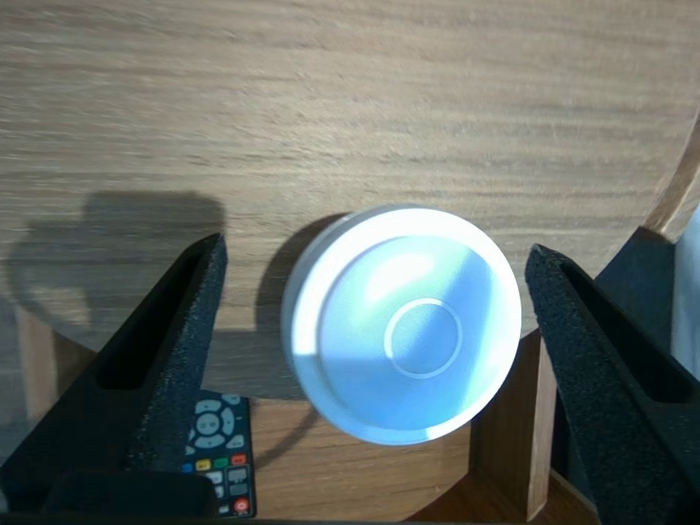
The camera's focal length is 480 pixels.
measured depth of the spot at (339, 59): 18.5 centimetres
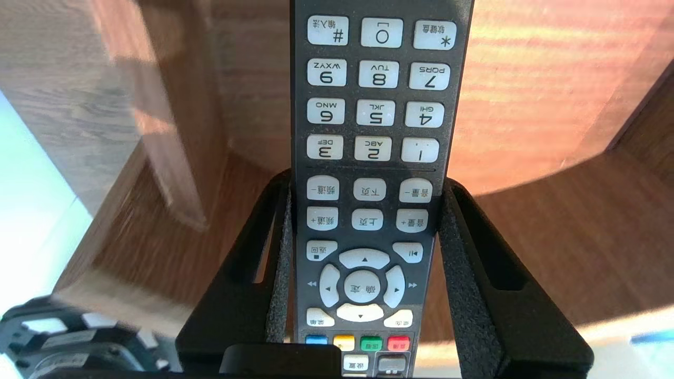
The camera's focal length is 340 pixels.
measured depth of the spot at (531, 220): 21.8 centimetres
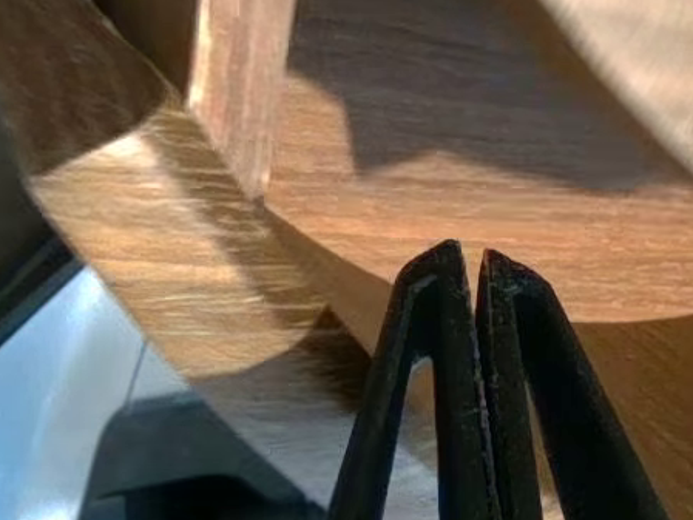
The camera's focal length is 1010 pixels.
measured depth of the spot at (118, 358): 49.9 centimetres
